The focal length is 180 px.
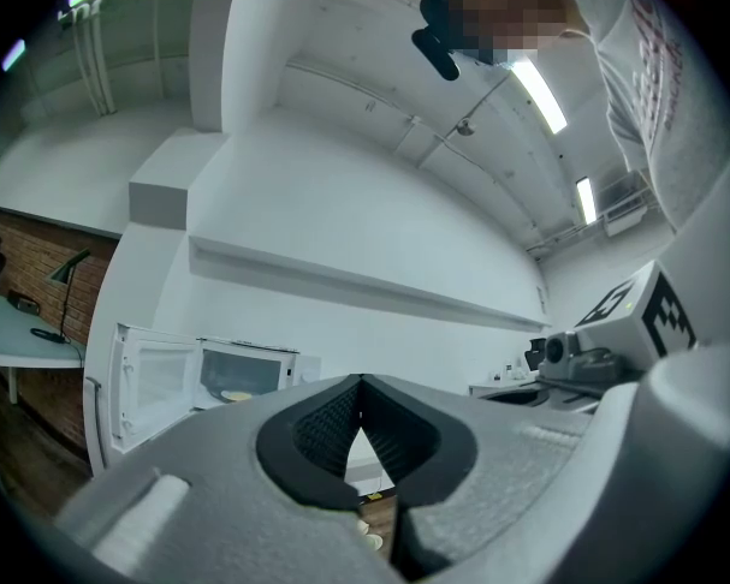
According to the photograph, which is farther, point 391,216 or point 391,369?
point 391,216

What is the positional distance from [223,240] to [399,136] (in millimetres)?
1938

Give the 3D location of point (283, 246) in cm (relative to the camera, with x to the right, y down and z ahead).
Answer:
(-43.1, -23.7, 89.4)

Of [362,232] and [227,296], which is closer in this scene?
[227,296]

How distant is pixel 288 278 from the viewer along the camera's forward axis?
1017 mm

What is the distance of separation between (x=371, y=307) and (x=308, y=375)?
2.273 feet

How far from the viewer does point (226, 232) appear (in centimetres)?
77.3

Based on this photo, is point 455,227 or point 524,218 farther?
point 524,218

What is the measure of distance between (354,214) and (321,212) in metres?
0.228

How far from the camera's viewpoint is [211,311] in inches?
30.68

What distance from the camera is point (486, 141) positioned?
1531mm

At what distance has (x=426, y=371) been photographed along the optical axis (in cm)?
125.6

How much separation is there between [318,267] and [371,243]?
15.34 inches

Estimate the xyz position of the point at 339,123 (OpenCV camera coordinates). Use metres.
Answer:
(-0.259, -1.730, 1.439)

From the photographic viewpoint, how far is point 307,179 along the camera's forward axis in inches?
42.73

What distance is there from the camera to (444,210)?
5.771ft

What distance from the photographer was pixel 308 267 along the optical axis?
3.300ft
